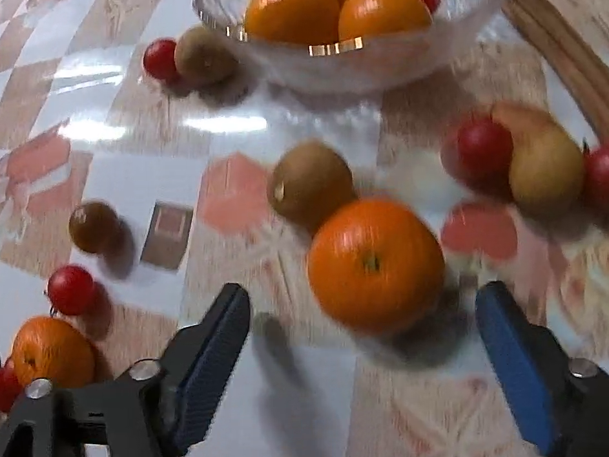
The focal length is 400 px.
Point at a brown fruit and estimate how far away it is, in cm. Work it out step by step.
Position in the image: (312, 182)
Edges: (276, 212), (342, 158)
Size in the image = sqrt((342 - 276)**2 + (212 - 158)**2) = 85 px
Actual size ~ 2.6 cm
Depth = focal length * actual size / size in the image = 400 * 2.6 / 85 = 12.2 cm
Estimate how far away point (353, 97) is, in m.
0.15
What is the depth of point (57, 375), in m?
0.10
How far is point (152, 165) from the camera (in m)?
0.15
